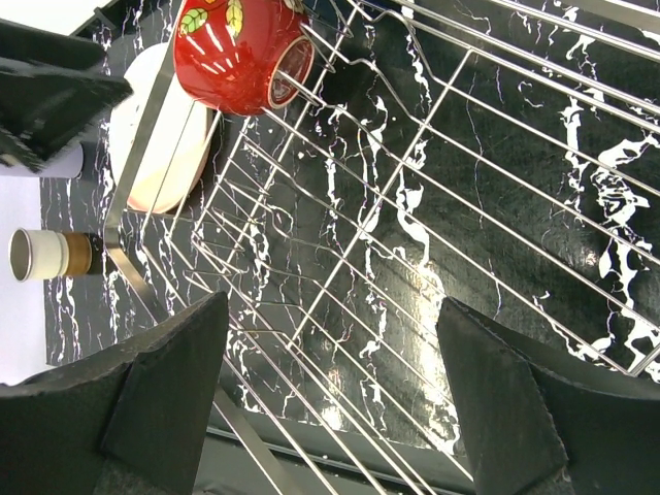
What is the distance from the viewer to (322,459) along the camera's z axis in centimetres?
37.6

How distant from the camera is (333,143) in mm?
364

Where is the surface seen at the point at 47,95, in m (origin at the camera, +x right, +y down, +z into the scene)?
(-0.179, -0.098, 0.249)

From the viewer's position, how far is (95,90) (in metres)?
0.265

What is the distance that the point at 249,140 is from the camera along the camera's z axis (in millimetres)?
423

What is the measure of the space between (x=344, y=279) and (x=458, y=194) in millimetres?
122

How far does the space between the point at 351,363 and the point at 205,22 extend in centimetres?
28.4

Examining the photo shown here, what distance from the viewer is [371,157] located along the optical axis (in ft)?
1.124

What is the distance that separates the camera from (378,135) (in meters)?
0.339

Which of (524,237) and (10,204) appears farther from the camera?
(10,204)

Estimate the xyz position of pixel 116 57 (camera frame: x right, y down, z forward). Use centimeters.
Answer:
(-31.2, -27.9, 57.1)

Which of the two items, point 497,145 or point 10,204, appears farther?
point 10,204

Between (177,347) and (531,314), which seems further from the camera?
(531,314)

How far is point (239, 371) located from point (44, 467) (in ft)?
1.287

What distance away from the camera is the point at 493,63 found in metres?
0.287

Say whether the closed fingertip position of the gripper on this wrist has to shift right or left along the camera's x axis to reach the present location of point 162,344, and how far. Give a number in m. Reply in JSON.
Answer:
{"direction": "left", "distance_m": 0.040}

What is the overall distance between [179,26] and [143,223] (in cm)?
32.5

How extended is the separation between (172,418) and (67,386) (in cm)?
3.7

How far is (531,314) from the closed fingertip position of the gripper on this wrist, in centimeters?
18.8

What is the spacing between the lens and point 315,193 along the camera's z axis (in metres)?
0.376

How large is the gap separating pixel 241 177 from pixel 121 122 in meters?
0.243

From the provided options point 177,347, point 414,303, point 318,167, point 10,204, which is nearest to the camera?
point 177,347

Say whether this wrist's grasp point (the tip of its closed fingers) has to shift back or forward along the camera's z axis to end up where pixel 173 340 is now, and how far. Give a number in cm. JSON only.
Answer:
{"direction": "back", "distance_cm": 4.8}

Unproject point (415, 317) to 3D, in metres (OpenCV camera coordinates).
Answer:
(0.065, 0.052, 0.322)

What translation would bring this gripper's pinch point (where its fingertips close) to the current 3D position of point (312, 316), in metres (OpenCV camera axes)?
(-0.018, 0.041, 0.230)

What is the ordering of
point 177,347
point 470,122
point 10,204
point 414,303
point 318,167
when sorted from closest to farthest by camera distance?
point 177,347 → point 470,122 → point 414,303 → point 318,167 → point 10,204

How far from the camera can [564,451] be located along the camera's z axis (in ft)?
0.213
